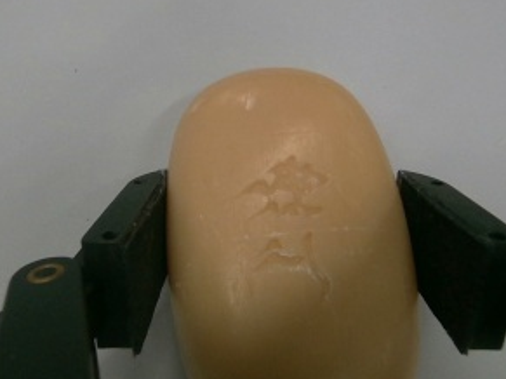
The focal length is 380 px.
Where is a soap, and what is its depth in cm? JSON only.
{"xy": [292, 285], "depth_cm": 7.1}
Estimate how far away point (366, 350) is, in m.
0.07
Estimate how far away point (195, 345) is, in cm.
7.4
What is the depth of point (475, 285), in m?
0.07
